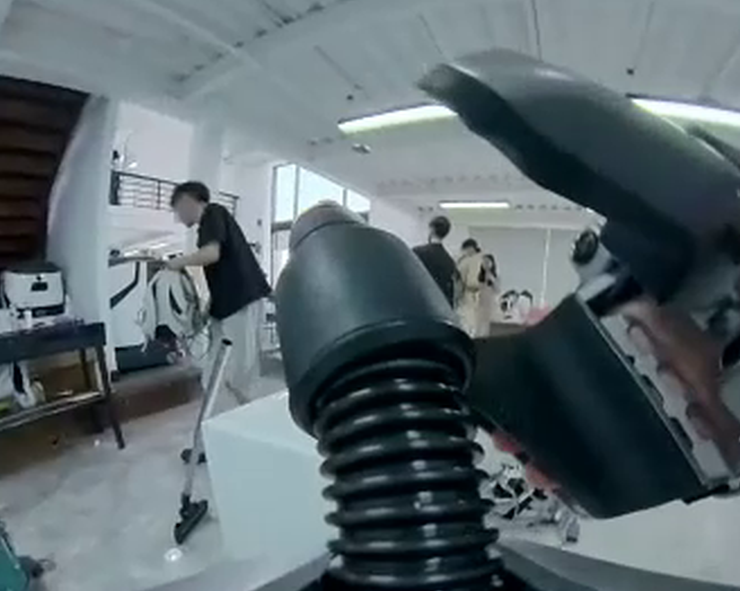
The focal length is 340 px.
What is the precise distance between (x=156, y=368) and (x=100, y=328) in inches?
48.73

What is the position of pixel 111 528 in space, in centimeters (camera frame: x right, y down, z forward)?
(-121.7, 96.4, 113.7)

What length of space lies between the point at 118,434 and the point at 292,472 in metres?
1.88

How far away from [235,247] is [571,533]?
230.8 centimetres

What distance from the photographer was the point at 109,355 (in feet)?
8.14

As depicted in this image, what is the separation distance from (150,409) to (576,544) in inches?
125.23

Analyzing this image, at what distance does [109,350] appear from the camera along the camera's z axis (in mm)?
2492

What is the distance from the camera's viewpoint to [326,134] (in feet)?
13.41

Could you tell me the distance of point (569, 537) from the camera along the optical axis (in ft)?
3.45

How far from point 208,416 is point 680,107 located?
130.40 inches

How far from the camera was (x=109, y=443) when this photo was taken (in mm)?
2011

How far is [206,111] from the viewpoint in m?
3.06

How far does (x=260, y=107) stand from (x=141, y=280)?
2.04 metres

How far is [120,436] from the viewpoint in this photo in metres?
1.96

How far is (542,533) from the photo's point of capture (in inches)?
43.49

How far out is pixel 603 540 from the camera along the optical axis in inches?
39.34

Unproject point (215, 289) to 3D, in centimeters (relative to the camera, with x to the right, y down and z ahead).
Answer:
(-92.1, -5.6, 201.6)

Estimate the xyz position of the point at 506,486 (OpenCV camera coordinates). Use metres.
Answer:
(0.631, 0.877, 1.338)
